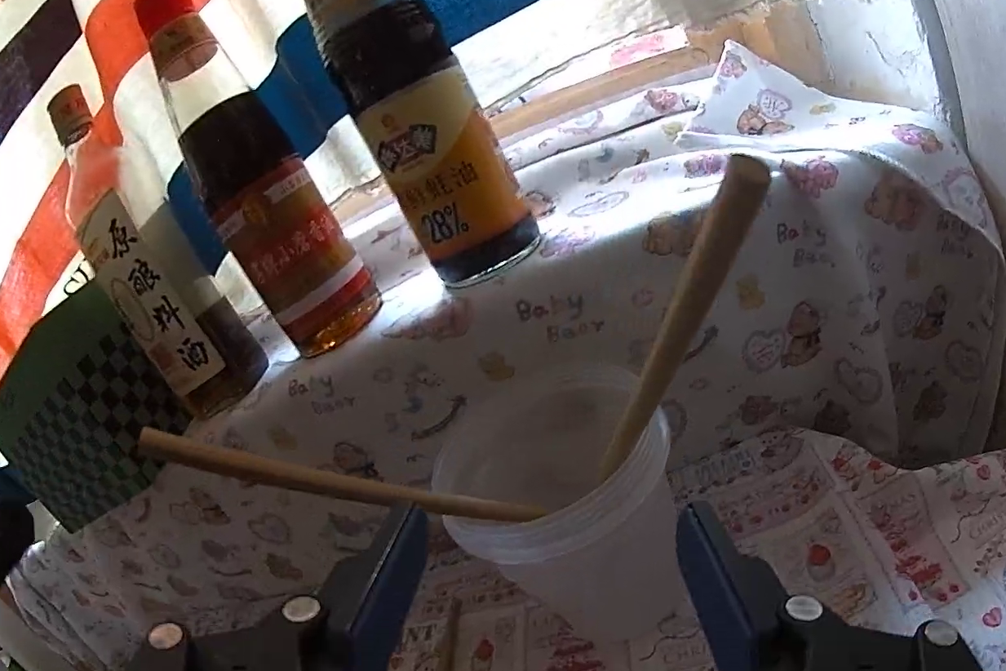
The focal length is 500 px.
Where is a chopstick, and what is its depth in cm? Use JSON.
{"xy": [165, 446], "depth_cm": 11.0}
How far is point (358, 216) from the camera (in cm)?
31.6
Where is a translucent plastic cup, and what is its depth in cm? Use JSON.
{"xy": [600, 561], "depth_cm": 17.4}
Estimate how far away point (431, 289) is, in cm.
25.8
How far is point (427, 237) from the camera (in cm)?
22.9
